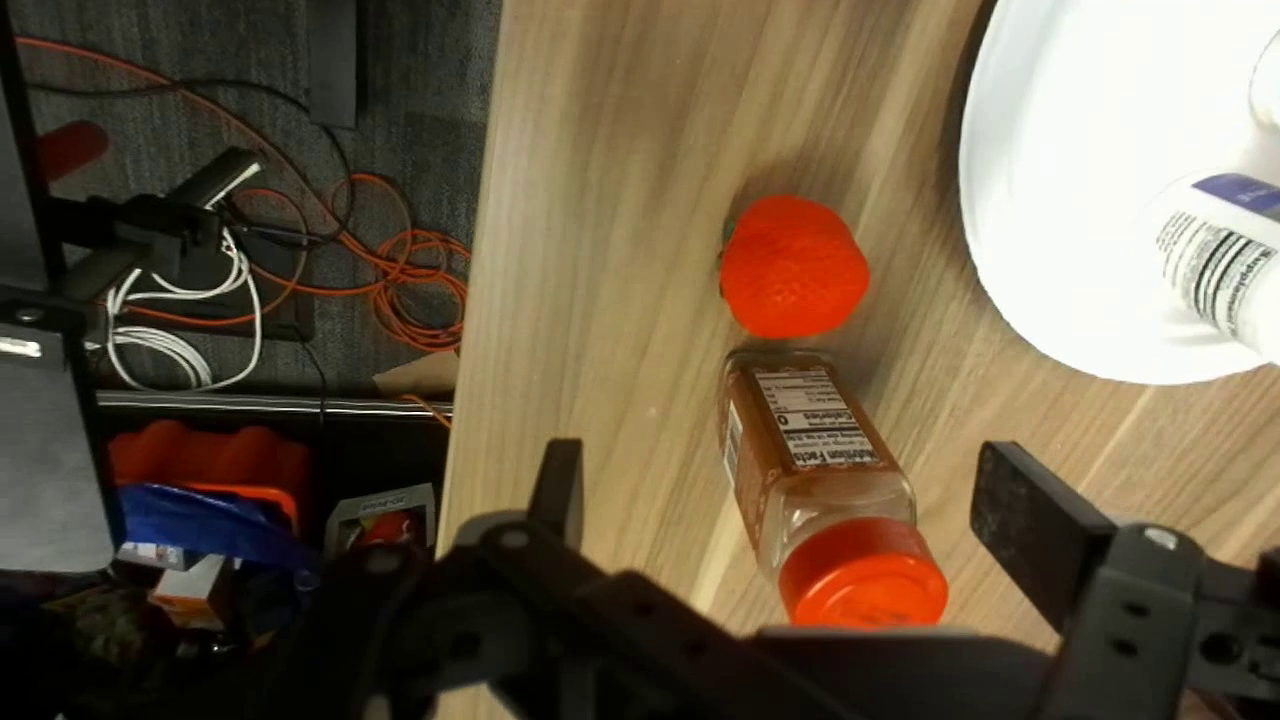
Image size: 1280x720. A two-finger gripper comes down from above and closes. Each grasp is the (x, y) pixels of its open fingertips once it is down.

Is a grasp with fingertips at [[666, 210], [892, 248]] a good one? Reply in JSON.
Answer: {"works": true}

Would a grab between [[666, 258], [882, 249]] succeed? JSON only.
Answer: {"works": true}

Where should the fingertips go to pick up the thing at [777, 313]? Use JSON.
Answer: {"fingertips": [[673, 257], [874, 255]]}

